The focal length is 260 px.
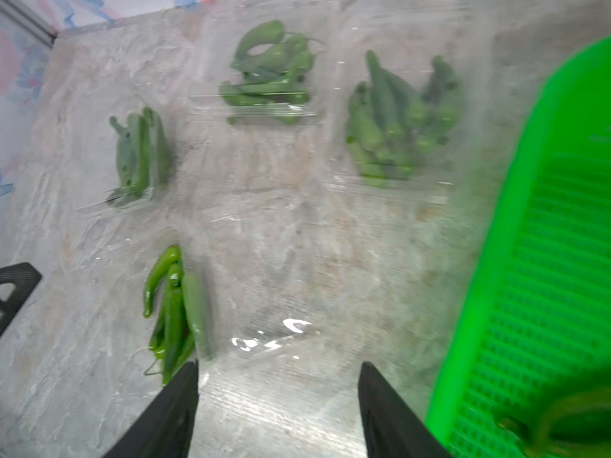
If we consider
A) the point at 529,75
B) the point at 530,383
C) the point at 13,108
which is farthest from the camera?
the point at 13,108

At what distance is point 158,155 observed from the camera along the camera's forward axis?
1.070 ft

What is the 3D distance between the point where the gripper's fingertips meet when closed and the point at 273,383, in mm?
224

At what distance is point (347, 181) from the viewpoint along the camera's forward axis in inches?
12.17

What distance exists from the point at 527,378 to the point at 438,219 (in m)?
0.145

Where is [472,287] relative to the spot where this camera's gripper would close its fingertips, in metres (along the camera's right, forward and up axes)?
(0.117, 0.084, 0.015)

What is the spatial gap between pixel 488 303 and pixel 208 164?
0.341m

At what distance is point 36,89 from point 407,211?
805mm

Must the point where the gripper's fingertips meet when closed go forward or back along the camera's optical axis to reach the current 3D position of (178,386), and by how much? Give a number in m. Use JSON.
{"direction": "back", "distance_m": 0.024}

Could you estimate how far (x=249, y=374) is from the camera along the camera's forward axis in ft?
0.966

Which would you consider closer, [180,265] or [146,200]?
[180,265]

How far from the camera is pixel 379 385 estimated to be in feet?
0.273

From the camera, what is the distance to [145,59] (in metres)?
0.424

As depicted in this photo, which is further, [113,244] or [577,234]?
[113,244]

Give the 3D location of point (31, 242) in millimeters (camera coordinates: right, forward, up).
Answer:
(-489, 416, -23)

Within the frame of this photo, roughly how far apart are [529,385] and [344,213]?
21.3cm

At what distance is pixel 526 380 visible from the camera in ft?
0.772

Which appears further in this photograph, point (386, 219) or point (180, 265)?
point (180, 265)

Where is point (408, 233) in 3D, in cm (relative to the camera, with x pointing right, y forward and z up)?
(10.8, 28.5, -0.5)

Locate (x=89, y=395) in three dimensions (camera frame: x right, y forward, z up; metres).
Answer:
(-0.303, 0.336, -0.218)

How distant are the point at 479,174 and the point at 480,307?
0.161 metres

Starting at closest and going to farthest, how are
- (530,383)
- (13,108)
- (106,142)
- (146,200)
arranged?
1. (530,383)
2. (146,200)
3. (106,142)
4. (13,108)

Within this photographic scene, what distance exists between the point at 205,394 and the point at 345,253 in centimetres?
23.5

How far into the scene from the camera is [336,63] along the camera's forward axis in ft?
1.103

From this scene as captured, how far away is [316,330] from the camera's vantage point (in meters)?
0.288

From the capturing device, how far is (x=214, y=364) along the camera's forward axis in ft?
1.004

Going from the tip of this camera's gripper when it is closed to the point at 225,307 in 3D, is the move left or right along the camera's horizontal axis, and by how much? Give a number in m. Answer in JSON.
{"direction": "left", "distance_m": 0.094}
